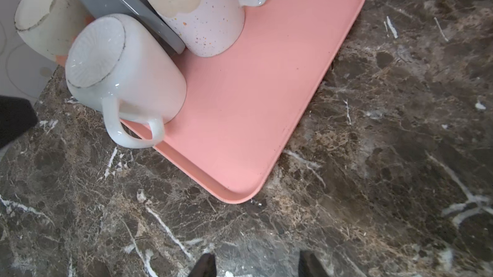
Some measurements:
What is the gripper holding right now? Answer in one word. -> Nothing
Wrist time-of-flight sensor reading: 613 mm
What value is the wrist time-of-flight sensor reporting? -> The wrist time-of-flight sensor is reporting 613 mm.
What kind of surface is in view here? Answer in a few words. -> A dark brown marble-patterned surface
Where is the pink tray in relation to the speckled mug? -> The pink tray is under the speckled mug.
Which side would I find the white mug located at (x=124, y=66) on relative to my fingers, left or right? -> left
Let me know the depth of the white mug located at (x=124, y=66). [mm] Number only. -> 185
